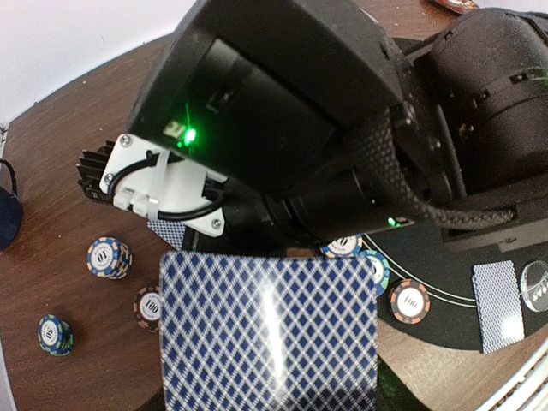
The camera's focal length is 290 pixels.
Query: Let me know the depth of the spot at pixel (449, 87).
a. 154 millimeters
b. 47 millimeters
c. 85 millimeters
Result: c
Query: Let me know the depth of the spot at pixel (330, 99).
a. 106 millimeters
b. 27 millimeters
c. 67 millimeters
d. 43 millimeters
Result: c
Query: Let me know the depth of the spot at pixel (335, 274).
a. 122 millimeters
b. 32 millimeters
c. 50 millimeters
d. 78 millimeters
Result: d
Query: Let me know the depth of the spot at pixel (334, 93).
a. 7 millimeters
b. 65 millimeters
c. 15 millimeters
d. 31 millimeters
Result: b
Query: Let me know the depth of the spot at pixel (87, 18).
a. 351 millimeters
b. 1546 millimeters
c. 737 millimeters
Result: a
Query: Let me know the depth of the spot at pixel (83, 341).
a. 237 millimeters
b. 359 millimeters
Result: a
